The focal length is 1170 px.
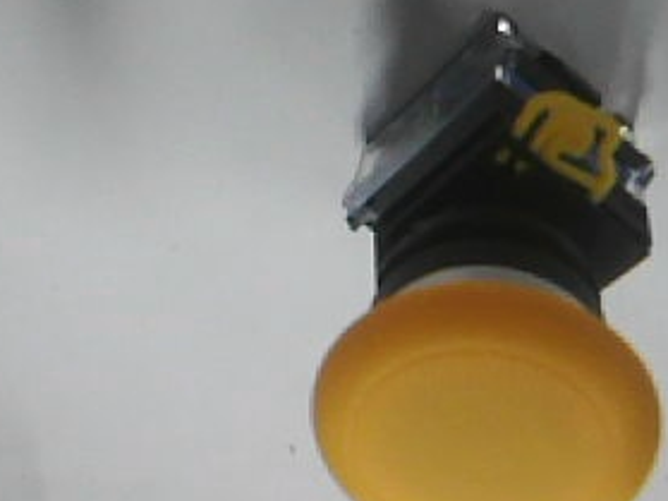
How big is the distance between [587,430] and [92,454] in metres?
0.141

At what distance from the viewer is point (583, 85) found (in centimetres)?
17.8

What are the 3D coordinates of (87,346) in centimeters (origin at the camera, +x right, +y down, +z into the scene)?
(-4.8, 1.9, 22.5)

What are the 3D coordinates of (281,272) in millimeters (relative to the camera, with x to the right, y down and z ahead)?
(-9, 4, 209)

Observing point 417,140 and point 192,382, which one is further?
point 192,382

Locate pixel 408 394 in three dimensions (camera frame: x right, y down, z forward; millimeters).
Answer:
(8, 15, 126)

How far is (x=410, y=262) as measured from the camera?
0.457 ft

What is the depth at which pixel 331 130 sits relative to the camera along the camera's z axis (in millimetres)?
192

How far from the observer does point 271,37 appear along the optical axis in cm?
18.4

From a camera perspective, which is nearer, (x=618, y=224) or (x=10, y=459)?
(x=618, y=224)

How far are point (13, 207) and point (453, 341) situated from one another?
11.4 cm

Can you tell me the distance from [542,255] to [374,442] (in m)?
0.030

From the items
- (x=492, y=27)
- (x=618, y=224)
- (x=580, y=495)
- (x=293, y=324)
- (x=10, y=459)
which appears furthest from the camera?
(x=10, y=459)

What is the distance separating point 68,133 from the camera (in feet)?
0.654

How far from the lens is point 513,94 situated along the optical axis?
14.9 centimetres

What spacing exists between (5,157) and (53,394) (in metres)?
0.054

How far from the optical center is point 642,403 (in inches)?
4.92

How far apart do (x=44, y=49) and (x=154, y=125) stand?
2.2 cm

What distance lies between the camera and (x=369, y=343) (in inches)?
4.93

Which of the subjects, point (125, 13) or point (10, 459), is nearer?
point (125, 13)

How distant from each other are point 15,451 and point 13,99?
0.084 meters

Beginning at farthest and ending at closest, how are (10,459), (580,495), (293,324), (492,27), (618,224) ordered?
(10,459) > (293,324) > (492,27) > (618,224) > (580,495)

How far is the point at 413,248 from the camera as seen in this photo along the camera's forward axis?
14.4cm
